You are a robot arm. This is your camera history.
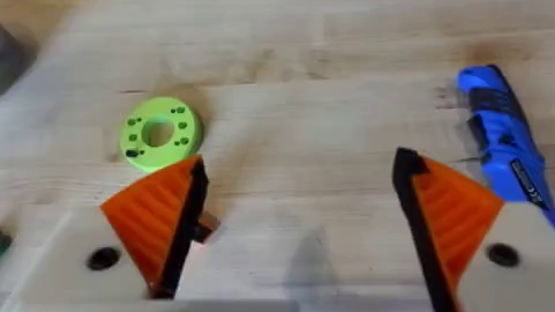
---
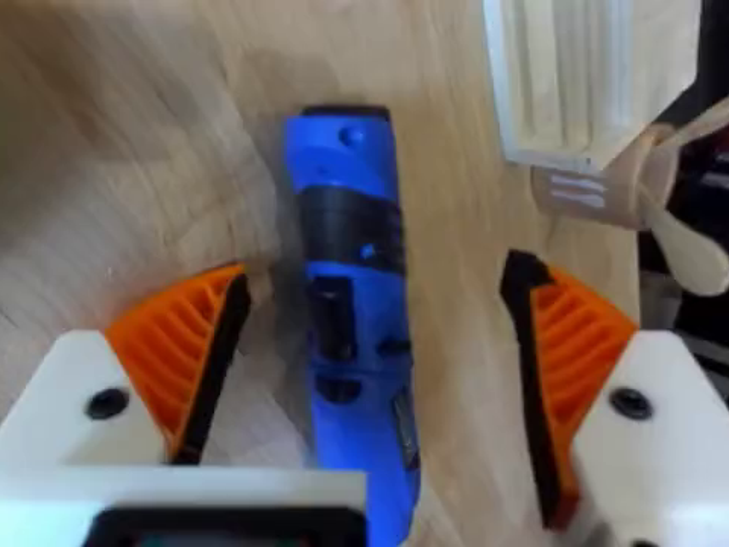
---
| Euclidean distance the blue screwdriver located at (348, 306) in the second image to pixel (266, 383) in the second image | 6.7 cm |
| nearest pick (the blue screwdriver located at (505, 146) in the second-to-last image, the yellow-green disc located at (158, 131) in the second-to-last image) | the blue screwdriver |
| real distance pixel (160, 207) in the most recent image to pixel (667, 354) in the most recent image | 15.1 cm |
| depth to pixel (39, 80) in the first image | 55.6 cm |
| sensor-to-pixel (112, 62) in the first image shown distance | 54.8 cm |
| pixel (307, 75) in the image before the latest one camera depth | 50.1 cm |
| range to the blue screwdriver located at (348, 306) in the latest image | 17.9 cm |
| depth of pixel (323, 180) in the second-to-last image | 45.6 cm |
